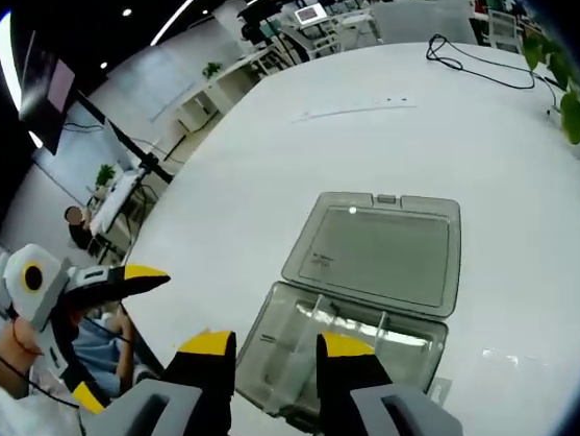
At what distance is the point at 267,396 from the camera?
5.95 inches

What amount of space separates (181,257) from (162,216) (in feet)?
0.79

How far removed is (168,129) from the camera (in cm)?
418.6

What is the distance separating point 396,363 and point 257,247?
230 mm

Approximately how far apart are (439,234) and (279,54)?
4.25 meters

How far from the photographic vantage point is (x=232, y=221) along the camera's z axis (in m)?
0.37

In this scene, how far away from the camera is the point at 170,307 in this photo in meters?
0.32

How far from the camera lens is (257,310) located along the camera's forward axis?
0.24m

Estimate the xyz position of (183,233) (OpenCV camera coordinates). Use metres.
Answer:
(-0.228, 0.030, 0.435)

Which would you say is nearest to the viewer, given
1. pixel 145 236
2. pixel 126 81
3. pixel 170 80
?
pixel 145 236

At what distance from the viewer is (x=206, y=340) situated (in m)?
0.08

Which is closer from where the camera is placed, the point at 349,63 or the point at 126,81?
the point at 349,63

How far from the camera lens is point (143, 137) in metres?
3.83

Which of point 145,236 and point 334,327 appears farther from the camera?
point 145,236

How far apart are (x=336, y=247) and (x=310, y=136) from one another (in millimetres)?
279

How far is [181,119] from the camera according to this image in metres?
4.10

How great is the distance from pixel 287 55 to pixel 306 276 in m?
4.26

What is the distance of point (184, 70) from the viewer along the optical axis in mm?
4031

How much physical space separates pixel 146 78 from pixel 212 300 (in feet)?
18.25

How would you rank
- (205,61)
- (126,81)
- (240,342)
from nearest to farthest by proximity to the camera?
(240,342) < (126,81) < (205,61)

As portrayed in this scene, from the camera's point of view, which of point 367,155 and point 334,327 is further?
point 367,155

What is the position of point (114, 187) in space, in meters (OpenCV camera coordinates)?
(-2.167, -0.437, 2.087)

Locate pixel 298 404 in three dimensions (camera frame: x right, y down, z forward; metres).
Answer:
(0.011, 0.175, 0.154)
